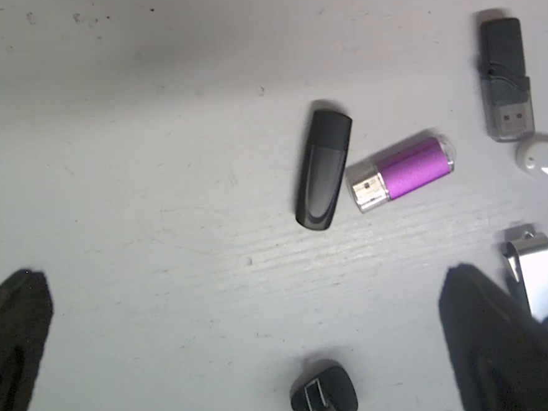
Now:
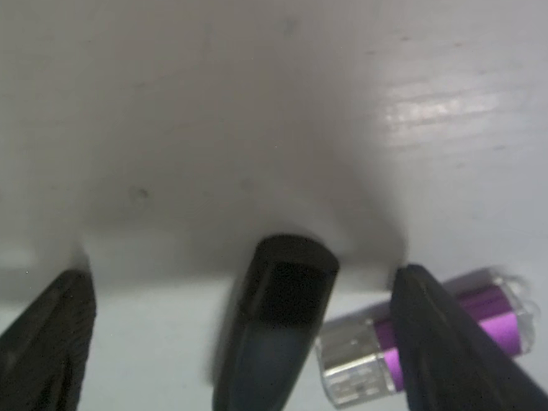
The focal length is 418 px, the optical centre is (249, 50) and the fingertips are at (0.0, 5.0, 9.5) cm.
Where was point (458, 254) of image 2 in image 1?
[411, 121]
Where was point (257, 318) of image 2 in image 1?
[317, 143]
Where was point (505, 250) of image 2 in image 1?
[433, 118]
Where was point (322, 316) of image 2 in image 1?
[348, 146]
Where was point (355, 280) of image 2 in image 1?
[360, 134]
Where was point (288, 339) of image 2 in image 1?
[333, 155]
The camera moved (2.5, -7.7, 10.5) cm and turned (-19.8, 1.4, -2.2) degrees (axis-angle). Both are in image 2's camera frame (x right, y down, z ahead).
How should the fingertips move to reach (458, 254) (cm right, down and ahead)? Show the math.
Same point in image 1: (411, 121)
Lens distortion: small
Without the rotation = (411, 121) rotated by (19.8, -1.4, 2.2) degrees = (399, -19)
Shift in y = -19 - 254 = -273 px
Pixels from centre = -19 - 50 = -69 px
Depth = (focal length × move down - pixels from centre × move ahead) / shift = (418 × (-7.7) - (-69) × 10.5) / (-273) = (-3218.6 - (-724.5)) / (-273) = -2494.1 / (-273) = 9.1 cm
Right of the camera ≈ 4.6 cm
Down from the camera ≈ 4.2 cm
Offset = (right, down, depth) - fingertips = (4.6, 4.2, 9.1) - (0.0, 5.0, 9.5) = (4.6, -0.8, -0.4) cm
Between the fingers? maybe
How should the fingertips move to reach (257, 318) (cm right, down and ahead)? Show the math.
Same point in image 1: (317, 143)
Lens distortion: small
Without the rotation = (317, 143) rotated by (19.8, -1.4, 2.2) degrees = (305, -1)
Shift in y = -1 - 318 = -319 px
Pixels from centre = -1 - 50 = -51 px
Depth = (focal length × move down - pixels from centre × move ahead) / shift = (418 × (-7.7) - (-51) × 10.5) / (-319) = (-3218.6 - (-535.5)) / (-319) = -2683.1 / (-319) = 8.4 cm
Right of the camera ≈ 0.2 cm
Down from the camera ≈ 5.0 cm
Offset = (right, down, depth) - fingertips = (0.2, 5.0, 8.4) - (0.0, 5.0, 9.5) = (0.2, 0.0, -1.1) cm
Between the fingers? yes
